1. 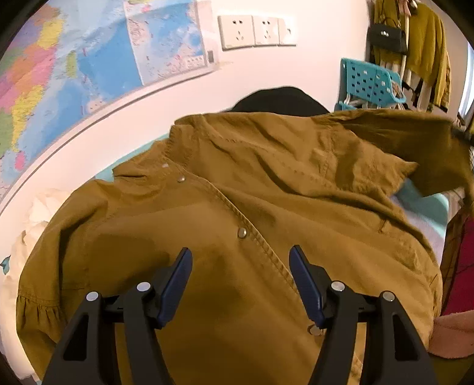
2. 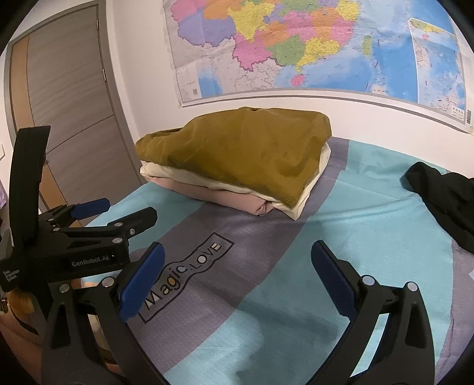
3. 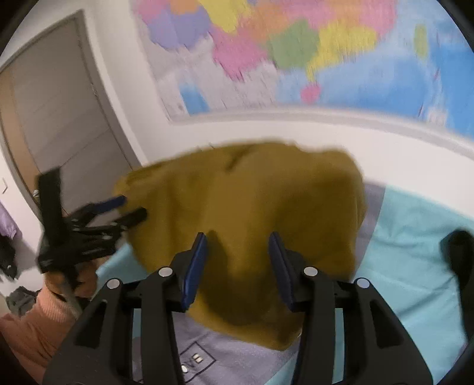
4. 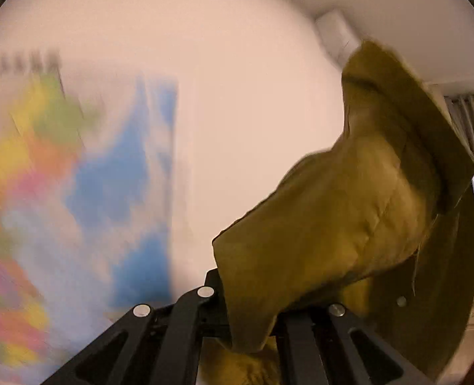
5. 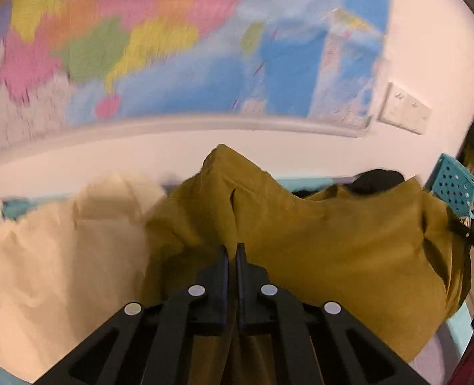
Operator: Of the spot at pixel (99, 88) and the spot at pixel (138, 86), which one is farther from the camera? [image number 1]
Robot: the spot at pixel (138, 86)
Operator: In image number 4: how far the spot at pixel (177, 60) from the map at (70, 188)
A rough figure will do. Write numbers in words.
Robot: twenty-four centimetres
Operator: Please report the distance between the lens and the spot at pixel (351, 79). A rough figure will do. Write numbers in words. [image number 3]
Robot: fifteen centimetres
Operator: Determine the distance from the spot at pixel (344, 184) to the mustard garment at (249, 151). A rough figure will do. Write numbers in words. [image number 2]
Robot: twenty centimetres
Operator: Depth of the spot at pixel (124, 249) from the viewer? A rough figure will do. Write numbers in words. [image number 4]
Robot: twenty centimetres
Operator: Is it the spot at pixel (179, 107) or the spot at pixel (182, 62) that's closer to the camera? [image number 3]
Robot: the spot at pixel (182, 62)
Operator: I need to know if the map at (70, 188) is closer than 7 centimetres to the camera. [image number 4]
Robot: no
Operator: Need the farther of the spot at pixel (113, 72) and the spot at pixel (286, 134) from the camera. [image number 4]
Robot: the spot at pixel (286, 134)
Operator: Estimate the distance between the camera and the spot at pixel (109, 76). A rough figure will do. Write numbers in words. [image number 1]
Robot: twenty-two centimetres
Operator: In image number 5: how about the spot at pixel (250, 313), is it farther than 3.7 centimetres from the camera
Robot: yes
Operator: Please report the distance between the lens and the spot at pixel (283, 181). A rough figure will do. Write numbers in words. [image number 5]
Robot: thirty-five centimetres
